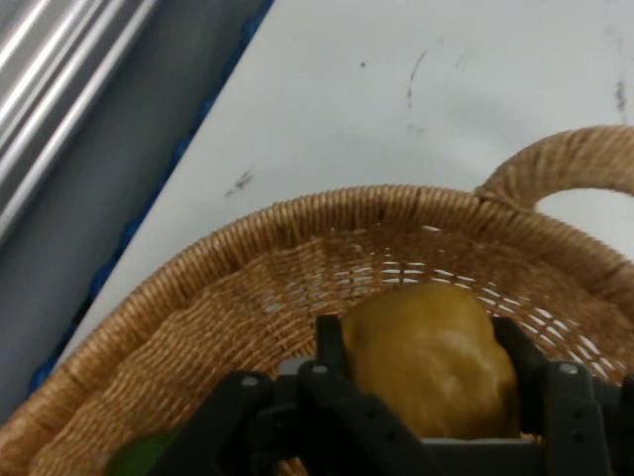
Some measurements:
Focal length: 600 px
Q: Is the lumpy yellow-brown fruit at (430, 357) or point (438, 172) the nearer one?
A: The lumpy yellow-brown fruit at (430, 357).
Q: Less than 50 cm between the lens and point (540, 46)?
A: Yes.
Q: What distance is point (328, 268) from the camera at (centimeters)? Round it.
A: Approx. 27 cm.
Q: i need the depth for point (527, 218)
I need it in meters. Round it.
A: Approx. 0.23 m.
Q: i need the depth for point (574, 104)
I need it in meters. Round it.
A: Approx. 0.33 m.
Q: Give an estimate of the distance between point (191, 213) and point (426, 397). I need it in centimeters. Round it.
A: Approx. 21 cm.
